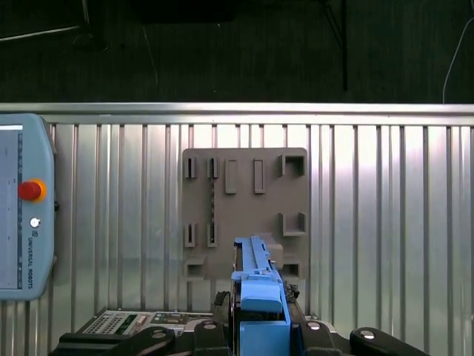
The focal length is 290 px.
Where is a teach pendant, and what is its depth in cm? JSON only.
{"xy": [22, 208], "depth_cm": 45.2}
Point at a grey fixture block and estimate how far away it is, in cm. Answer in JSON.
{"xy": [244, 208], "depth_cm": 47.9}
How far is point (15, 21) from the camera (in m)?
1.30
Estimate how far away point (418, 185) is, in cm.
48.8
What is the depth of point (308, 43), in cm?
126.8
